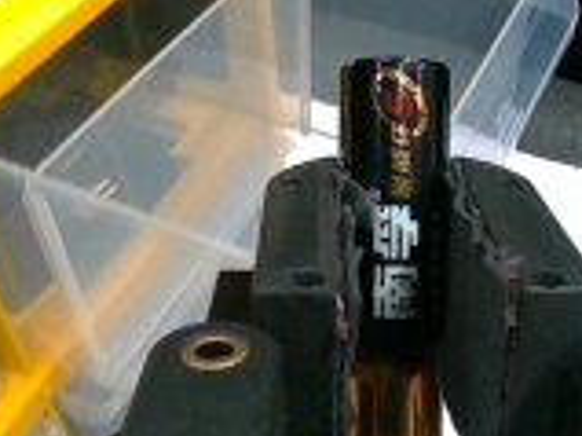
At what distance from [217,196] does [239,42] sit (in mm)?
49

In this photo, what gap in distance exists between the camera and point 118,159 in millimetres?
180

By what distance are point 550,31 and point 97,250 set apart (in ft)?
0.382

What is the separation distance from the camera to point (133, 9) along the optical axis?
0.897 ft

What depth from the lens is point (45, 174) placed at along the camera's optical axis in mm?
158

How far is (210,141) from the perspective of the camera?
0.219m

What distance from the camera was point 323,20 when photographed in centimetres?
24.1

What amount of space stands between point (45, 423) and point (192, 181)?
0.254 ft

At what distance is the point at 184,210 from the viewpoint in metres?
0.223

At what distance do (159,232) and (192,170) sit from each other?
0.075 meters

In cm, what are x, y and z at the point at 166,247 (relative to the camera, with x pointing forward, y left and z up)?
(14.5, 2.2, -0.5)

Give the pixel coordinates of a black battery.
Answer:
(393, 218)

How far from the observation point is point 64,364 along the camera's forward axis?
210mm

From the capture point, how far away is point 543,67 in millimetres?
177

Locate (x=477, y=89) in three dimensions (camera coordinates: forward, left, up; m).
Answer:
(0.164, -0.039, 0.027)
